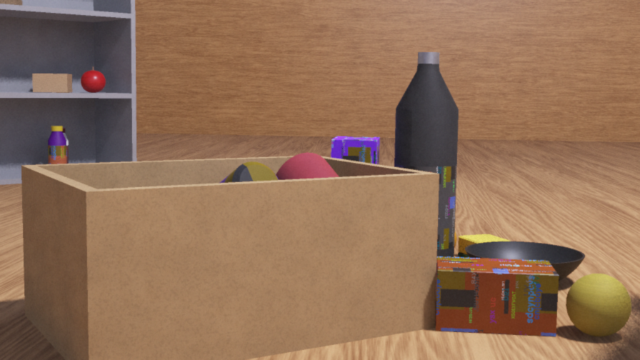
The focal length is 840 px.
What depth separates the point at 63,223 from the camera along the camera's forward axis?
30.76 inches

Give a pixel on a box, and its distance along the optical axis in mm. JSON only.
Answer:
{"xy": [496, 296], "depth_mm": 899}

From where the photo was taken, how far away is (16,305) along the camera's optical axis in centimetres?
99.3

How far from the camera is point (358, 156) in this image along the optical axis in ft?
3.83

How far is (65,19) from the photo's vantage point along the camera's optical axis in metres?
2.45

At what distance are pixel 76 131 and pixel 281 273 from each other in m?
1.87

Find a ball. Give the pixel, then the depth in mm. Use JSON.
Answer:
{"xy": [598, 305], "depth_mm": 869}

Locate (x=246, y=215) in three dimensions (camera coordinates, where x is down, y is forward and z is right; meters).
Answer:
(0.033, 0.792, -0.070)

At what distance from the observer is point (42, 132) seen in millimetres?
2465

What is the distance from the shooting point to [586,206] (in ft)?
6.31

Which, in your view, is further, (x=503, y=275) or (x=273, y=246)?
(x=503, y=275)

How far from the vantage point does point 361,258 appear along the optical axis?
0.86m

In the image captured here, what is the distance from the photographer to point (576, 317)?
34.87 inches

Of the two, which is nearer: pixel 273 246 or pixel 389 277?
pixel 273 246

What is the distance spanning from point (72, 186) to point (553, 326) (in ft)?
1.68

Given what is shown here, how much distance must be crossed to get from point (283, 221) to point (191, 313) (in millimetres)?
124

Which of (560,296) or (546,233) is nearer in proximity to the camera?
(560,296)

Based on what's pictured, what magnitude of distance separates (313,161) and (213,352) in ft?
0.89

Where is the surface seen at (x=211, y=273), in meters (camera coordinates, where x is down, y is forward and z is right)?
(0.087, 0.779, -0.101)
